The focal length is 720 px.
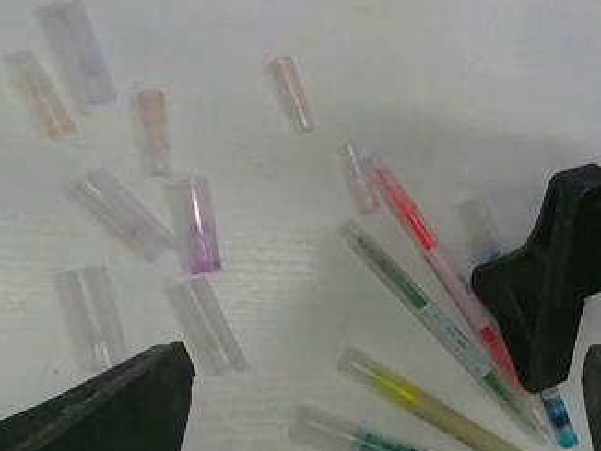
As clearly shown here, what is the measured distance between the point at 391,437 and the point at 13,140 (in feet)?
0.651

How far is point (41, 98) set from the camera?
29.8 centimetres

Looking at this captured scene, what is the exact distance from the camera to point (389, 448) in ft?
1.044

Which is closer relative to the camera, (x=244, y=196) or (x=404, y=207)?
(x=244, y=196)

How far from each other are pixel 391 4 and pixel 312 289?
14.9 centimetres

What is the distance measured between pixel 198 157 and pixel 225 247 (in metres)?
0.039

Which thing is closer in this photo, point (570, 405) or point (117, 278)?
point (117, 278)

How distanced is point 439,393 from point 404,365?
0.077 feet

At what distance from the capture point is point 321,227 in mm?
330

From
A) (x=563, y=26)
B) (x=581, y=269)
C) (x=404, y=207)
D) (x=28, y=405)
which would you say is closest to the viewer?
(x=581, y=269)

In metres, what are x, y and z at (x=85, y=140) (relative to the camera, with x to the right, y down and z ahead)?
(-0.082, -0.032, 0.301)

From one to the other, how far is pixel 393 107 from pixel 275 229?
3.43 inches

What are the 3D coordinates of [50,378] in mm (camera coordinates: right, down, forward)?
(-92, 57, 281)

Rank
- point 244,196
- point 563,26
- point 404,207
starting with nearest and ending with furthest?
point 244,196 → point 404,207 → point 563,26

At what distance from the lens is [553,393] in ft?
1.168

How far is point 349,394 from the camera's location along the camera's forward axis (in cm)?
32.1

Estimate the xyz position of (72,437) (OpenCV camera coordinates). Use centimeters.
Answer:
(-3.1, 3.0, 10.5)

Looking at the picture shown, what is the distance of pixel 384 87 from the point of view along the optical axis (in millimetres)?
354

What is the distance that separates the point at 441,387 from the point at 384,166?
11.0 centimetres

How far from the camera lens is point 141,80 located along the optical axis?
313mm

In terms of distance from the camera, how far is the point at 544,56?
0.394 m

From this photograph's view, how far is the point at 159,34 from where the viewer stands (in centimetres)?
31.9

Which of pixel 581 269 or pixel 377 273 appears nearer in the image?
pixel 581 269
